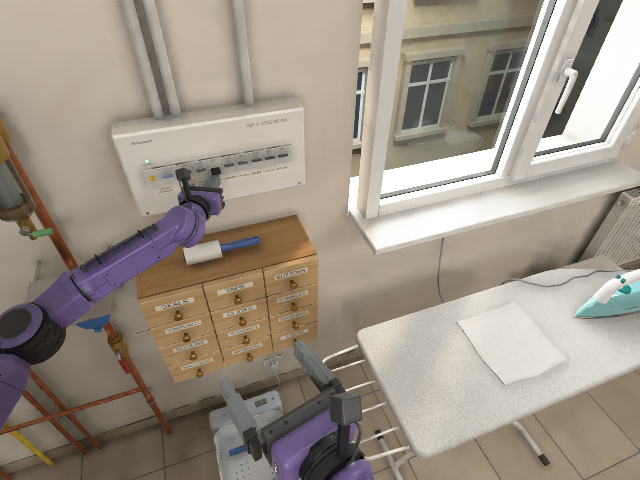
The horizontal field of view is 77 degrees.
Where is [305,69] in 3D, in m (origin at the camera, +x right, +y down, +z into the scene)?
(-0.037, -0.441, 1.039)

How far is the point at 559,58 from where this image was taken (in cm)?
119.2

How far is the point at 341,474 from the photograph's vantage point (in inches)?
15.14

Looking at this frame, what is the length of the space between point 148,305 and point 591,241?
85.80 inches

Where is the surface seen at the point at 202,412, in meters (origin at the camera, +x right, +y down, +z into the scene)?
(-0.553, 0.812, 1.893)

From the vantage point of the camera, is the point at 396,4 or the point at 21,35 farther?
the point at 396,4

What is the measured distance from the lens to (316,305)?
4.389 ft

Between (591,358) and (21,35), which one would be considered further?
(591,358)

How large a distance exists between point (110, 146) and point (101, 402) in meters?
1.03

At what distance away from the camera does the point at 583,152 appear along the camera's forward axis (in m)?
1.52

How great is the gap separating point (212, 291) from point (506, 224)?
4.468ft

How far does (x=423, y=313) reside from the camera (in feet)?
4.08

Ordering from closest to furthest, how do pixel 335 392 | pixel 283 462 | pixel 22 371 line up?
pixel 283 462, pixel 335 392, pixel 22 371

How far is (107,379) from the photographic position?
1.54 meters

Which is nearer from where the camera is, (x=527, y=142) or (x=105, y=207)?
(x=105, y=207)

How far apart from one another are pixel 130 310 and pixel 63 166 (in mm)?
562

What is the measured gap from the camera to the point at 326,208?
1.38 meters

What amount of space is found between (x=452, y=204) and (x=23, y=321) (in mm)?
1265

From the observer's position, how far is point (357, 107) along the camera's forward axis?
8593mm

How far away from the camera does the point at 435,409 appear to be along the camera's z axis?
1019 mm

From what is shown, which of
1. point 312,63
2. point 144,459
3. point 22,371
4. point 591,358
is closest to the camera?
point 22,371

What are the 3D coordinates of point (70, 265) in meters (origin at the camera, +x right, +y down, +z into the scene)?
(-0.671, 0.069, 1.081)

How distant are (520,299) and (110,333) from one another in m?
1.32
